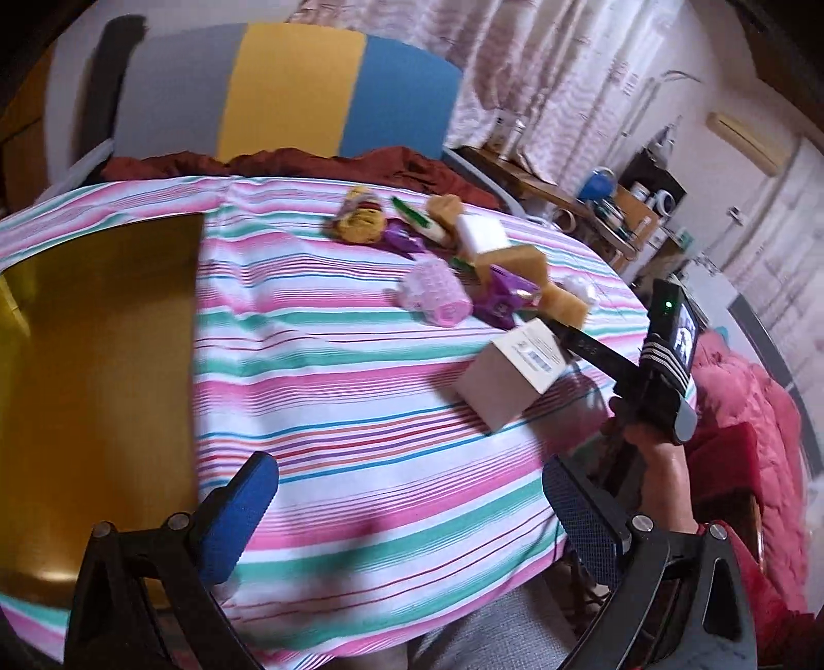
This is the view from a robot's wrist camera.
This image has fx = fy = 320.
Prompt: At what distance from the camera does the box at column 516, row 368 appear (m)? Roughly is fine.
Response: 0.21

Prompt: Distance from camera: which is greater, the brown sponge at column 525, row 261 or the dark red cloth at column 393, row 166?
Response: dark red cloth

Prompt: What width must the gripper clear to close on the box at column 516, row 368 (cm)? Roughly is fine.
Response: 5

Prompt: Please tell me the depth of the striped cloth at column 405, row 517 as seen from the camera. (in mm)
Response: 170

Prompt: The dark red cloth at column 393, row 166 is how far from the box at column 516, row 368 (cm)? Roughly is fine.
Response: 58

